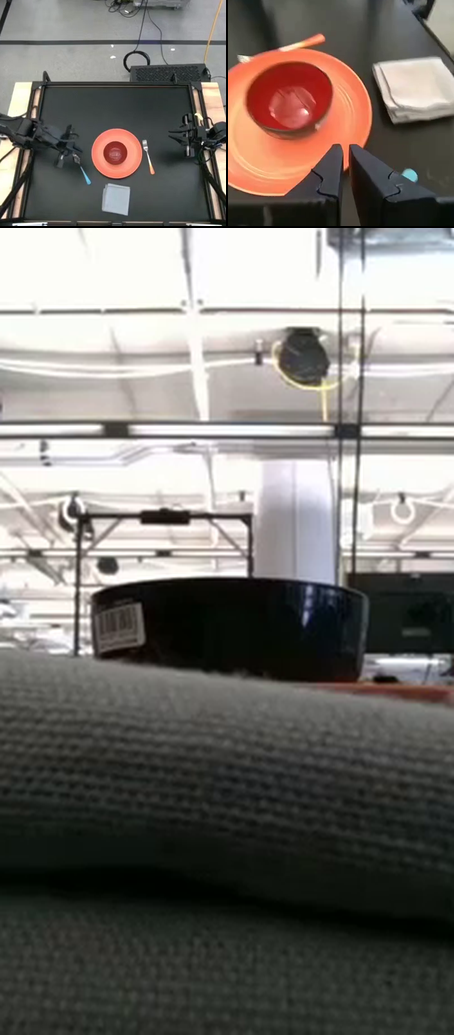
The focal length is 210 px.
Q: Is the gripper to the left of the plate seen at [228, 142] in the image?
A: no
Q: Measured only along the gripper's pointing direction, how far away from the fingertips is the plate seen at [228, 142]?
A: 17.6 centimeters
